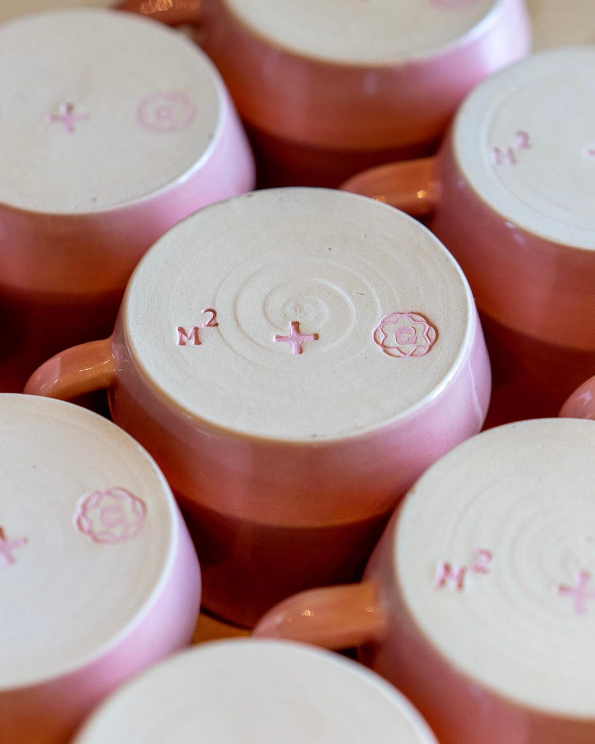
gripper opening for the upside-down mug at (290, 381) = 103mm
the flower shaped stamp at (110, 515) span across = 16mm
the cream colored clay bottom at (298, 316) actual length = 84mm
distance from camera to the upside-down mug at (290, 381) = 341mm
